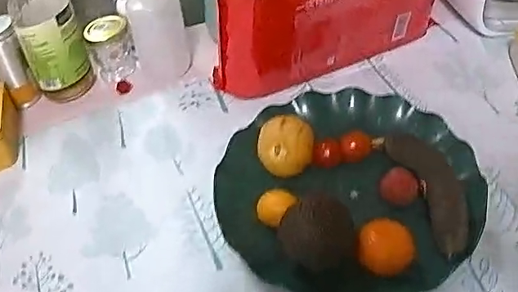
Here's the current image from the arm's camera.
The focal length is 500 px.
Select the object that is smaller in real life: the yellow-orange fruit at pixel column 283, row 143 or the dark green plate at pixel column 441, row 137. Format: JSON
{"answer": "yellow-orange fruit"}
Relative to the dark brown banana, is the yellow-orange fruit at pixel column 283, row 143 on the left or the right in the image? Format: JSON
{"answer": "left"}
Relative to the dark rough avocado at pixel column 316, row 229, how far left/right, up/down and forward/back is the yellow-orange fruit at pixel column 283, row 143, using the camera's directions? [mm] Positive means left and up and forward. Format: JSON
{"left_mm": 27, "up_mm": 68, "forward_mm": 68}
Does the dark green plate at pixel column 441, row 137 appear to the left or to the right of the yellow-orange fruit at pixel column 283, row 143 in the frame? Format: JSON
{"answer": "right"}
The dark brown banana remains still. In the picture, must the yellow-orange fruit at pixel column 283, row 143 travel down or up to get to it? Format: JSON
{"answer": "down"}
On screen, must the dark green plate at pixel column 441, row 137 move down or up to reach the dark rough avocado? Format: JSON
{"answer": "down"}
